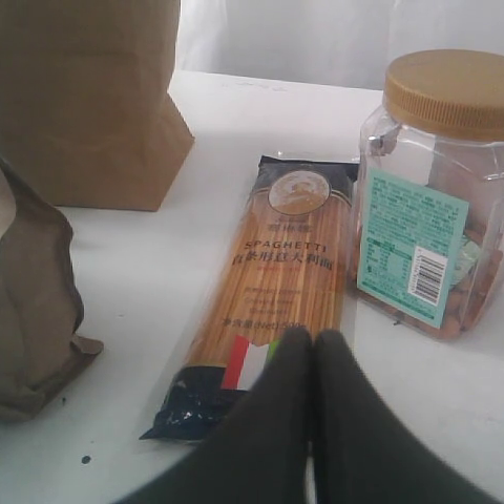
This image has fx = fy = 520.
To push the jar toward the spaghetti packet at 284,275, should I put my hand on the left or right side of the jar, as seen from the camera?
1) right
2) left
1)
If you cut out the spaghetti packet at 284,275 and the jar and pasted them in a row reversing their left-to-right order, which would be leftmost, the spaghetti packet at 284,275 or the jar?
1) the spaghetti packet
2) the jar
2)
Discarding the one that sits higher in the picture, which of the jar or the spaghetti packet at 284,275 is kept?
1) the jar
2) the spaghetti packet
2)
